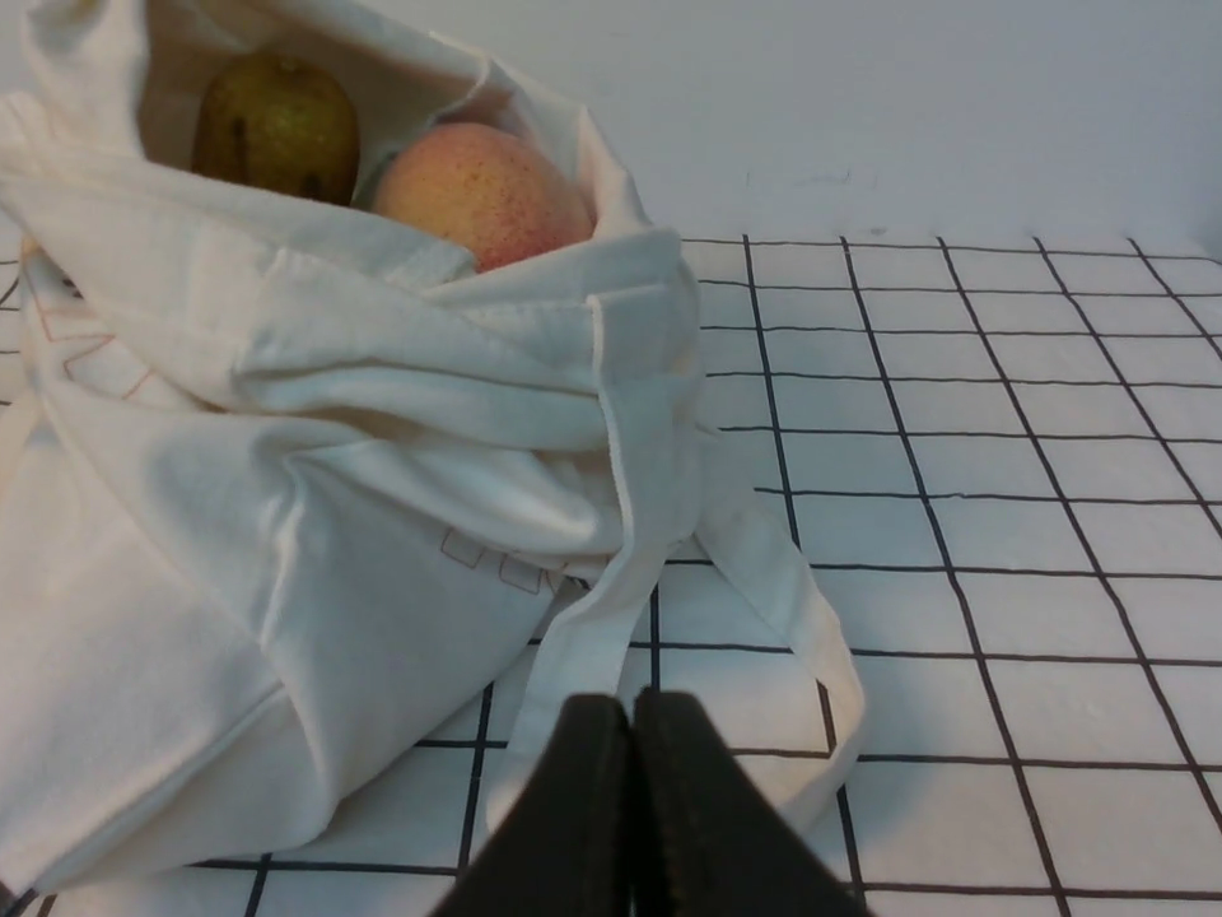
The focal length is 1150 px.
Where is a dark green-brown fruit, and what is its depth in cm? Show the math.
Position in the image: (276, 124)
Endpoints: (200, 105), (359, 140)
Apparent span = √((359 − 200)² + (140 − 105)²) = 163 px
Physical span ≈ 4.6 cm
Depth = focal length × physical span ÷ apparent span = 1150 × 4.6 ÷ 163 = 32.5 cm
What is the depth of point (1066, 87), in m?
0.529
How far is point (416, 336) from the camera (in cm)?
24.3
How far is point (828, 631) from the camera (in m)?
0.332
